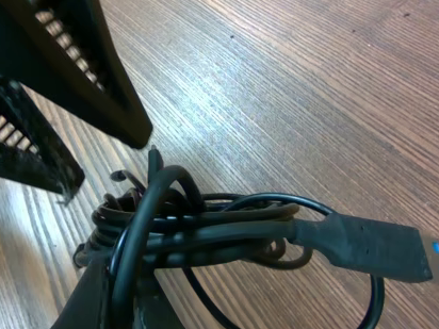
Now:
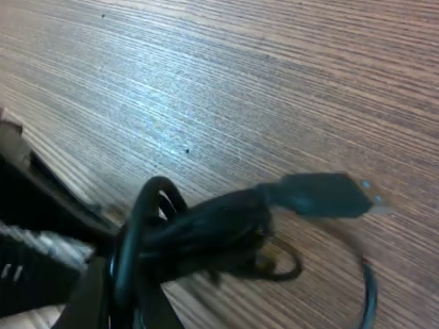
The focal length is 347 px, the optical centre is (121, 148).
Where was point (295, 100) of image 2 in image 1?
[405, 201]
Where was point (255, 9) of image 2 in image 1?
[395, 96]
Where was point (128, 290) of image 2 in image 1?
on the gripper
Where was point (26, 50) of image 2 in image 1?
[139, 36]
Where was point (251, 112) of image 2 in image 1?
[353, 192]
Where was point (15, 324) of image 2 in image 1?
[34, 283]
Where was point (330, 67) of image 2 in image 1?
out of view
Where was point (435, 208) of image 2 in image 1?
out of view
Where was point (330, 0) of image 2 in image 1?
out of view
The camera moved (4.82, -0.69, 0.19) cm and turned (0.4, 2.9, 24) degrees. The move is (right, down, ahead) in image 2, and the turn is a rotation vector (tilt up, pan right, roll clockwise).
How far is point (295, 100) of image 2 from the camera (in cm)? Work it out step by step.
Same point in image 1: (405, 201)
Lens distortion: too large to triangulate
Depth ≈ 19.7 cm
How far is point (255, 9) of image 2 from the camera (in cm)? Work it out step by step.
Same point in image 1: (395, 96)
Lens distortion: too large to triangulate
Depth ≈ 22.4 cm
